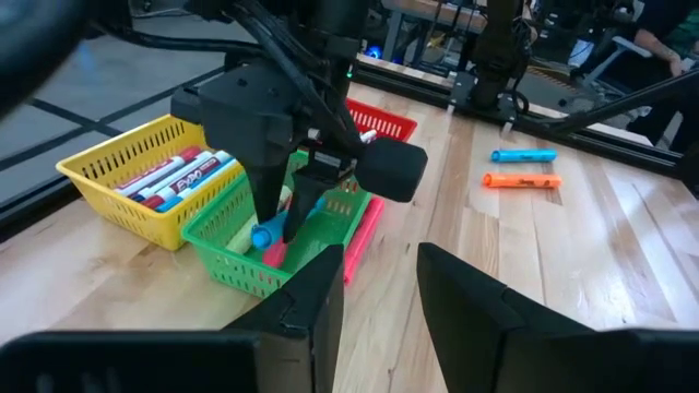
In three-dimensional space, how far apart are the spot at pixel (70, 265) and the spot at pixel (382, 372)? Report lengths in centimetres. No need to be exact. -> Approximately 26 cm
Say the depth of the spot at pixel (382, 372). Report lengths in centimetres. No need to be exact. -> Approximately 26 cm
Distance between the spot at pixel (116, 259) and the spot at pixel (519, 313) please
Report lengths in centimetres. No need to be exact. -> Approximately 32 cm
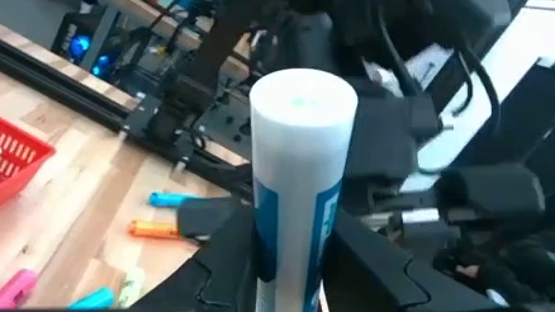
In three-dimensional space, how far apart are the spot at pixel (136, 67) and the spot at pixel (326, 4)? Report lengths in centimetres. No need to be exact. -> Approximately 291 cm
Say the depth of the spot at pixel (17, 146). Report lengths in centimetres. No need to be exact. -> Approximately 42 cm
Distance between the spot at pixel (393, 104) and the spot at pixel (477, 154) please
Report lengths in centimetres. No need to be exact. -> Approximately 275 cm
